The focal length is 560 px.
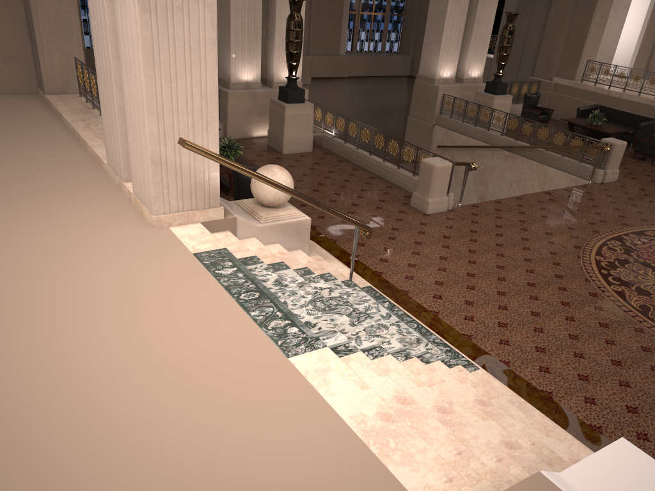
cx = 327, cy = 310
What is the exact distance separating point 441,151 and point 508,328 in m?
9.80

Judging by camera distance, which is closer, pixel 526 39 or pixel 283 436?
pixel 283 436

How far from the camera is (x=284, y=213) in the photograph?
6474 millimetres

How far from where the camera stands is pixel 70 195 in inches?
241

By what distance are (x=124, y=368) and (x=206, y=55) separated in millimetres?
3031

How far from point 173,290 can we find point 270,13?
9.52 m

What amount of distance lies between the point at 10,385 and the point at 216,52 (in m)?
3.38

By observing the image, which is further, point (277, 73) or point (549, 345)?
point (277, 73)

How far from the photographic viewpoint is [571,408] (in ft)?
17.2

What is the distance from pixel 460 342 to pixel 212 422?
347 cm

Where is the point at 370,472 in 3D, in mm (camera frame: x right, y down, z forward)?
(237, 888, 3087)

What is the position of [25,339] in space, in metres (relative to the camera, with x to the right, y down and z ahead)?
(-2.06, 0.20, 3.85)

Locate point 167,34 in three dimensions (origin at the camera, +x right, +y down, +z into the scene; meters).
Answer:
(-1.36, -2.35, 4.82)

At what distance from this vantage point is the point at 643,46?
1877cm

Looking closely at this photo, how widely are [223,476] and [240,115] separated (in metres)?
10.4

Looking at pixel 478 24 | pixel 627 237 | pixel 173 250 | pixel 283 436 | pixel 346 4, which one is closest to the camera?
pixel 283 436

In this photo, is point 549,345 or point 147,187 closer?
point 147,187

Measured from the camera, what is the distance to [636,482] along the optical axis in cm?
340

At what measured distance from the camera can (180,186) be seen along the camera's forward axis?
5528 mm

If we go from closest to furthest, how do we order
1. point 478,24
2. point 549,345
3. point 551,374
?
point 551,374 → point 549,345 → point 478,24

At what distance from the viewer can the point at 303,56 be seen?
1928cm

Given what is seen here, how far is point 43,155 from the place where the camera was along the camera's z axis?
7.22 meters

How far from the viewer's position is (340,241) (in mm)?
8047
